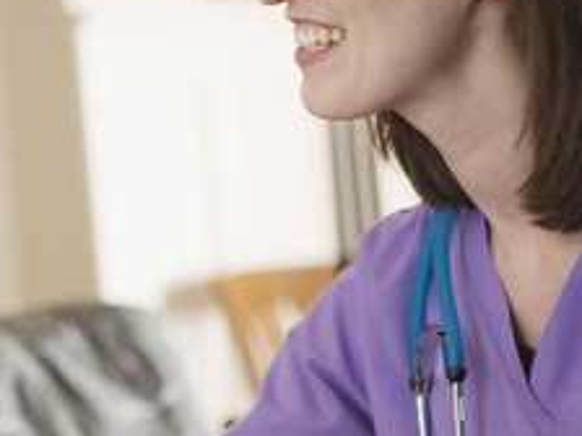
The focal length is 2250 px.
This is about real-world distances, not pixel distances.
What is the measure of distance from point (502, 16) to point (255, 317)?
3.47m

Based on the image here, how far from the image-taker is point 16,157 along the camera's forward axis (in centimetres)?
488

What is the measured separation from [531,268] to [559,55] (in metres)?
0.18

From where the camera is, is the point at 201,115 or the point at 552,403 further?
the point at 201,115

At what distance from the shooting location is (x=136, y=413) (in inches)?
138

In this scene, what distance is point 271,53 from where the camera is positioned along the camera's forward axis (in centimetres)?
552

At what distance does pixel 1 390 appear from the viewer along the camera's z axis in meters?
3.27

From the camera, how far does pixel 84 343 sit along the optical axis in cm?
358

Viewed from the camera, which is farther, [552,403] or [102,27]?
[102,27]

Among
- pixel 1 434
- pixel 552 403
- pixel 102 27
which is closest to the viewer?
pixel 552 403

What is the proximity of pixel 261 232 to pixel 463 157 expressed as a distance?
3.73 m

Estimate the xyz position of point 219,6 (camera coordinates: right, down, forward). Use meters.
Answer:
(-0.17, -0.50, 5.32)

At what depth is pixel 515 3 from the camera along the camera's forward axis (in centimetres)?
168

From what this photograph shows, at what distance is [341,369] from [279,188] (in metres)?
3.68

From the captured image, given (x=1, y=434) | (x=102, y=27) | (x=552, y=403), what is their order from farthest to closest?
(x=102, y=27) → (x=1, y=434) → (x=552, y=403)

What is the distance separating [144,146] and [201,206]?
0.86 ft

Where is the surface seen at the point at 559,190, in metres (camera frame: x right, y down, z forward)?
(0.19, -0.02, 1.64)

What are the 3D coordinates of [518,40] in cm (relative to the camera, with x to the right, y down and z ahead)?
(16, -13, 168)

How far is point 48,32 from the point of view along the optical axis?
15.9ft

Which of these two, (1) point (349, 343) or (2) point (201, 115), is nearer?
(1) point (349, 343)

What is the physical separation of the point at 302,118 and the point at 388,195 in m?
0.31

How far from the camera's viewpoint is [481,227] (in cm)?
178

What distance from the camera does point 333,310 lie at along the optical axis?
6.08ft
